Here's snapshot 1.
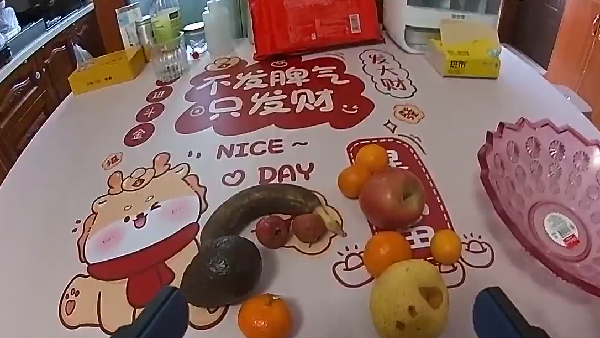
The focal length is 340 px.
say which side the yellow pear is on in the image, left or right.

right

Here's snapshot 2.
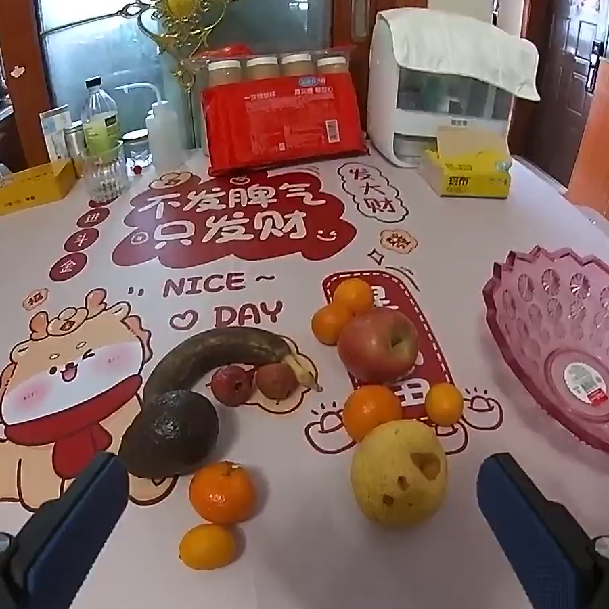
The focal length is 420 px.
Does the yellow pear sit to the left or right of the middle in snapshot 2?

right

